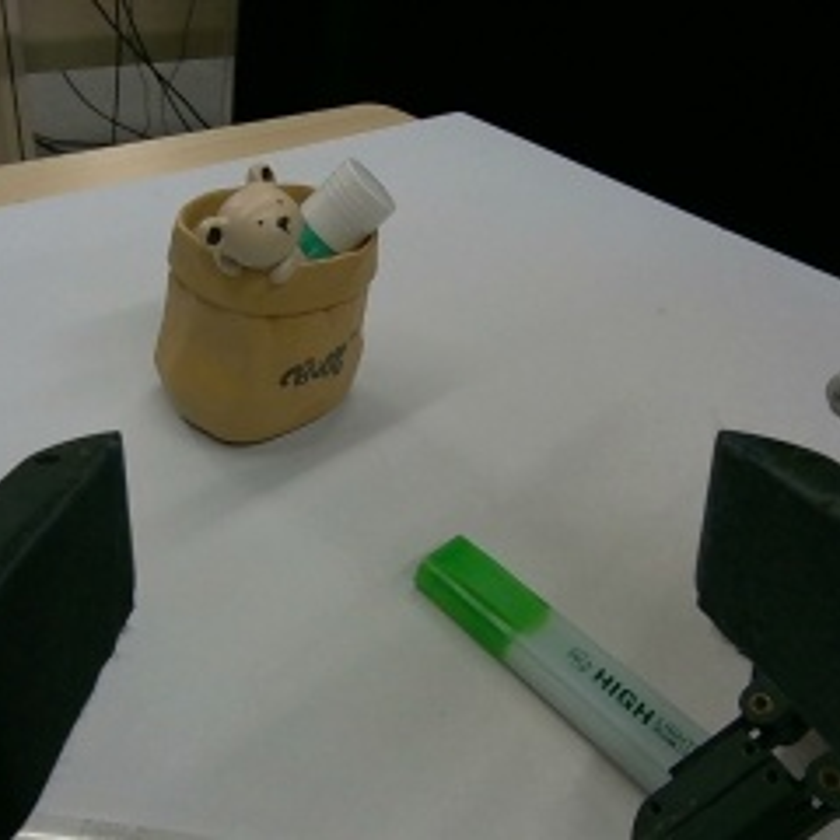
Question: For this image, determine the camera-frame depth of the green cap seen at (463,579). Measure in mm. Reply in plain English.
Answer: Close to 247 mm.

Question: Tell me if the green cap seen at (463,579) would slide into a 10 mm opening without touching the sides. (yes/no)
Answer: no

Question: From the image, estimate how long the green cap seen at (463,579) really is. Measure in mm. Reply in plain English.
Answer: Maybe 37 mm.

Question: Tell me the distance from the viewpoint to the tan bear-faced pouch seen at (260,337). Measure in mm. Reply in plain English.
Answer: Looks like 268 mm.

